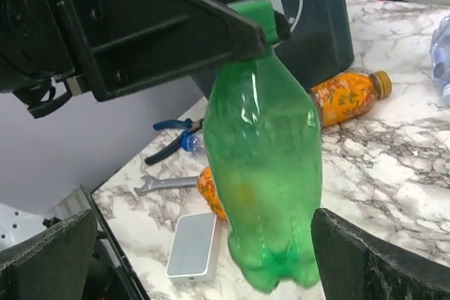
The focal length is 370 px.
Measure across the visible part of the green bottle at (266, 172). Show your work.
Physical span ≈ 14.7 cm
Edges: (246, 1), (280, 280)
Span in pixels = √((280 - 246)² + (280 - 1)²) = 281 px
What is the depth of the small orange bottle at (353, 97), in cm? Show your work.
Physical span ≈ 6.7 cm
Edges: (345, 72), (360, 114)
Span in pixels = √((360 - 345)² + (114 - 72)²) = 45 px
Distance from the camera = focal length × physical span / span in pixels = 370 × 6.7 / 45 = 55.1 cm
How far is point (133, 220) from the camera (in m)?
0.66
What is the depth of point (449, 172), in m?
0.45
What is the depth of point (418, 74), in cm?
56.9
